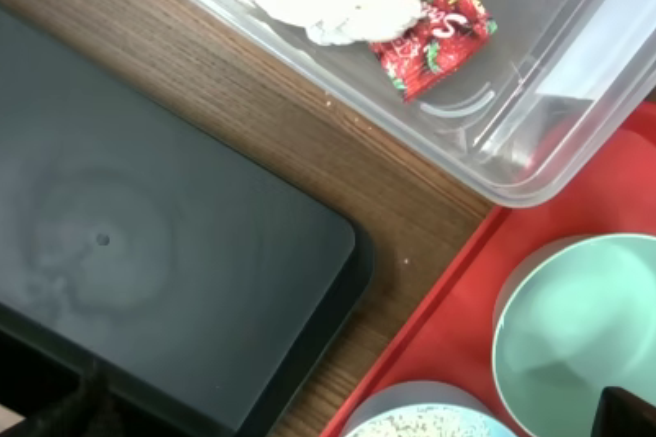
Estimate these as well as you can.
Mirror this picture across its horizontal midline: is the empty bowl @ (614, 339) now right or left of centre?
Right.
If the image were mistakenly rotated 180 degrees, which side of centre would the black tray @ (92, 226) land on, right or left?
Right.
